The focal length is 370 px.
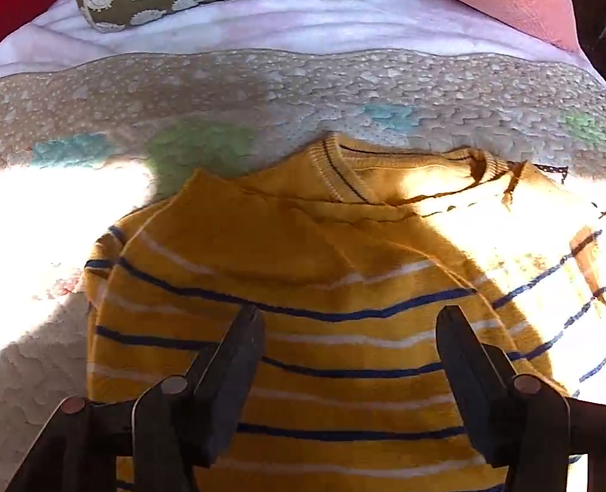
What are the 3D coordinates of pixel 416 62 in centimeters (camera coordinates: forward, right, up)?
(34.4, 11.8, 19.7)

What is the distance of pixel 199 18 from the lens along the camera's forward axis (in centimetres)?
35.2

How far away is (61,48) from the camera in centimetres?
30.4

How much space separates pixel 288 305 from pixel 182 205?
9.3 cm

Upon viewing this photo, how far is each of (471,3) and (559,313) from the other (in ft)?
1.376

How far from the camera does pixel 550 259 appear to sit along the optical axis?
23.1 centimetres

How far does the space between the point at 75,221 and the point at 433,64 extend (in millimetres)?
379

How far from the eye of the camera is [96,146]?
0.268m

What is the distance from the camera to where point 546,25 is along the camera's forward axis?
36.3 cm

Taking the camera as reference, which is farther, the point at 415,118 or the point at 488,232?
the point at 415,118

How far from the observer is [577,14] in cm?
145.6

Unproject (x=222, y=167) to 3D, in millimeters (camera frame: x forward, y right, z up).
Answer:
(271, -62, 59)

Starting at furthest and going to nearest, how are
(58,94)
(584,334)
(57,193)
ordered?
1. (58,94)
2. (57,193)
3. (584,334)

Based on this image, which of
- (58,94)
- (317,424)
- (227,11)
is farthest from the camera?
(227,11)

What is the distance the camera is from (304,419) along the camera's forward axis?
169 mm

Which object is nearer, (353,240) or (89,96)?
(353,240)

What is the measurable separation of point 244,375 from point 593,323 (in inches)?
10.06

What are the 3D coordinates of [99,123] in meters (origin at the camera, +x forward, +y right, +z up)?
(0.274, -0.182, 0.102)

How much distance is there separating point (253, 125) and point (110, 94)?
0.145m

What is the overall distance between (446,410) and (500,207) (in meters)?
0.152

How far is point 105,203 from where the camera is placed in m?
0.251

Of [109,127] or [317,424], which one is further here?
[109,127]

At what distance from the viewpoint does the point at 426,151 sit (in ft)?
0.916
